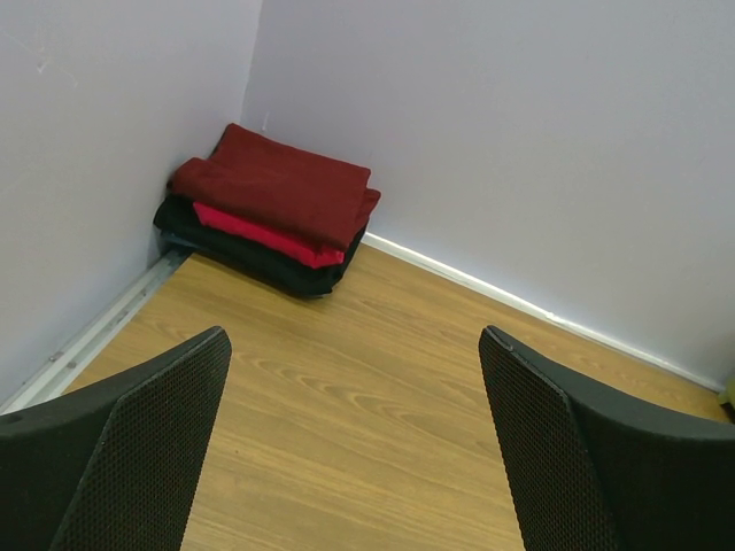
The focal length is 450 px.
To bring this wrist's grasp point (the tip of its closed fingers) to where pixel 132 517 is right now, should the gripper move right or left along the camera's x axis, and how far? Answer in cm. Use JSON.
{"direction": "left", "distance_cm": 4.2}

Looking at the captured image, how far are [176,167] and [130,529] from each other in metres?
0.537

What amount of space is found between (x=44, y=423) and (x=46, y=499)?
1.2cm

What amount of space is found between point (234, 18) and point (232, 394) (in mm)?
452

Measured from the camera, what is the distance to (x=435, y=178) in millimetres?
706

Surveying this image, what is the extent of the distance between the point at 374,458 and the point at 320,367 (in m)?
0.119

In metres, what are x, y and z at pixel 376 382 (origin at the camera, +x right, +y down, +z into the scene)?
(0.006, 0.119, 0.531)

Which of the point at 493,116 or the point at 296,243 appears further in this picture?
the point at 493,116

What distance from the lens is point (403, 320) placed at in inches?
25.09

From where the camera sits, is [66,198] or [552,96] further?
[552,96]

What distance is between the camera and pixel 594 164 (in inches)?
25.86

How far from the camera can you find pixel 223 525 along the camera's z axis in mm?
359

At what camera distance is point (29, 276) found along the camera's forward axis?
0.371 meters

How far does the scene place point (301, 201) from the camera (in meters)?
0.561

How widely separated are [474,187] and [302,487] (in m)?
0.502

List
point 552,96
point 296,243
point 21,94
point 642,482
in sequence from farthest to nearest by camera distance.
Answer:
1. point 552,96
2. point 296,243
3. point 21,94
4. point 642,482

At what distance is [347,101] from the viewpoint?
66.3cm

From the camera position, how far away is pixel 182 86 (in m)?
0.492

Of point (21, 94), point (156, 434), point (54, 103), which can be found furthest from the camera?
point (54, 103)

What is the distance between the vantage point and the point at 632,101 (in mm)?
604

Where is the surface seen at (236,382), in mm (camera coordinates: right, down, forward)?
(-139, 104, 462)

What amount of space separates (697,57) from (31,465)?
75.2cm

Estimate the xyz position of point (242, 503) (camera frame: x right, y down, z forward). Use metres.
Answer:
(-0.108, 0.187, 0.377)

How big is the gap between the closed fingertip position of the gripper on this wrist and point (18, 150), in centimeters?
31.0

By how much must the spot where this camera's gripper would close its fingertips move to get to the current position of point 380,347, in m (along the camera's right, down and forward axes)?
(0.018, 0.068, 0.430)

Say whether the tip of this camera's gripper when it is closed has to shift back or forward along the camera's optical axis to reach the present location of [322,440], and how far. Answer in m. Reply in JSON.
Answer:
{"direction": "forward", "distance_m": 0.300}

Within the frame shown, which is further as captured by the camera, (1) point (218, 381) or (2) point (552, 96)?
(2) point (552, 96)
